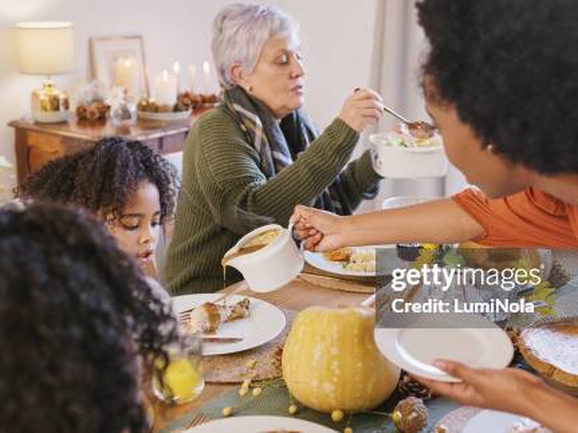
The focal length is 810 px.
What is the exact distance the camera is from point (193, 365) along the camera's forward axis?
1244 millimetres

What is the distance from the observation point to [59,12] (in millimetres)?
3343

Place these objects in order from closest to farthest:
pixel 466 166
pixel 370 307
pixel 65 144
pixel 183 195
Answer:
pixel 466 166
pixel 370 307
pixel 183 195
pixel 65 144

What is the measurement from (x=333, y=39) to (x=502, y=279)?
270 centimetres

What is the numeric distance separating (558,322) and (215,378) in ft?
1.99

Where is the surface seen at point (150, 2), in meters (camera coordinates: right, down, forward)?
(-0.63, -0.97, 3.69)

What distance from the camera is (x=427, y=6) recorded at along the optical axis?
3.47 ft

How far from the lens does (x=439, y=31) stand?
1.03 m

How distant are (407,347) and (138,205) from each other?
67 centimetres

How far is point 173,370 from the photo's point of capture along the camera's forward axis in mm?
1225

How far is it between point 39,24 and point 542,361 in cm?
254

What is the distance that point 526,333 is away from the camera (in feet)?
4.55

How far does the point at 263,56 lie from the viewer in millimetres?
2222

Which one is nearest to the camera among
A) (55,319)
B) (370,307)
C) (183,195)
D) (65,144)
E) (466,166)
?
(55,319)

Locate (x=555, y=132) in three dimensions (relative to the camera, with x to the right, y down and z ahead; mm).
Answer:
(319, -101, 963)

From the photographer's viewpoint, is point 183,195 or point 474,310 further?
point 183,195

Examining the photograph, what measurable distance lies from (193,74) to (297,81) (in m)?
1.65

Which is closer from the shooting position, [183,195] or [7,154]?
[183,195]

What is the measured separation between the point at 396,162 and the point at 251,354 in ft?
2.50

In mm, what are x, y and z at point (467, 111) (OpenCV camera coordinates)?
(229, -134, 1037)

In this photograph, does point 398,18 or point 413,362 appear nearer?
point 413,362

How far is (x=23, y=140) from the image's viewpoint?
3.27 meters

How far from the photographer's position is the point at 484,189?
1.13 m
